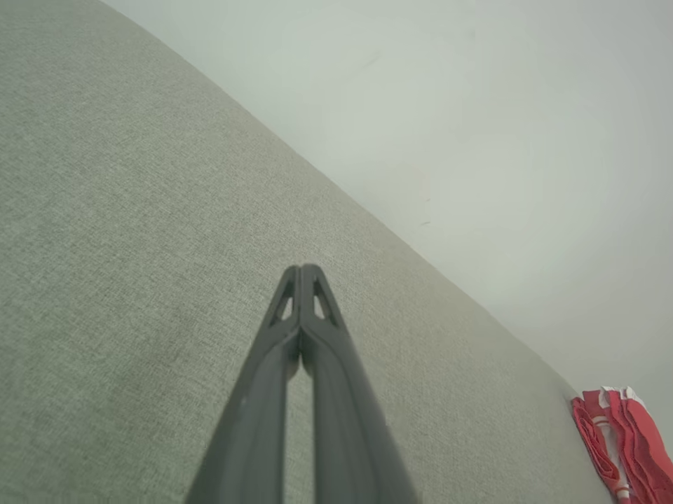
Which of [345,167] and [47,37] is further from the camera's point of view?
[345,167]

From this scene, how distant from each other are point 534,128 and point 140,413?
2.130 feet

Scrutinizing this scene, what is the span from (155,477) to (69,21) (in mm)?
381

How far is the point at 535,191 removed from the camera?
2.055 feet

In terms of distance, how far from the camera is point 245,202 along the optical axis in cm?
26.9

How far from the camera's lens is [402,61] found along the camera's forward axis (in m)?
0.53

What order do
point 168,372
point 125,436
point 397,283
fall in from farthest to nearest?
point 397,283, point 168,372, point 125,436

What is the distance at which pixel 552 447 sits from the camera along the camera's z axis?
1.272 feet

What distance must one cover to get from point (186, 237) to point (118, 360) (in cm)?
8.9

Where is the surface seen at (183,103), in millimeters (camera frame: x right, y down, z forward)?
(-145, -142, 310)

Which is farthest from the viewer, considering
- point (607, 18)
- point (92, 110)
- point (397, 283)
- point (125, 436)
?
point (607, 18)

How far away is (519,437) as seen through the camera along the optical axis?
13.70 inches

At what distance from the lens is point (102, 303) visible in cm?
15.0

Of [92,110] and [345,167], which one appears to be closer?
[92,110]

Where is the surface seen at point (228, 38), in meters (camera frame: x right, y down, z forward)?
(-0.166, -0.329, 0.511)

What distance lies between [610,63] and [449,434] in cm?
57.6

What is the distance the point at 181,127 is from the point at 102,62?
88mm

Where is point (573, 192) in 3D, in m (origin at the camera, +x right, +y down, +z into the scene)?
(0.407, -0.102, 0.626)

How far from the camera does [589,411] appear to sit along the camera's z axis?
1.668 ft

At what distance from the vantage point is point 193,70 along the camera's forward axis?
0.39 metres

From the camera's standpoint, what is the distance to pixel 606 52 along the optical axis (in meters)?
0.52

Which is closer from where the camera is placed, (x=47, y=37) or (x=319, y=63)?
(x=47, y=37)

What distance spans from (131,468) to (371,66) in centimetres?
57.0
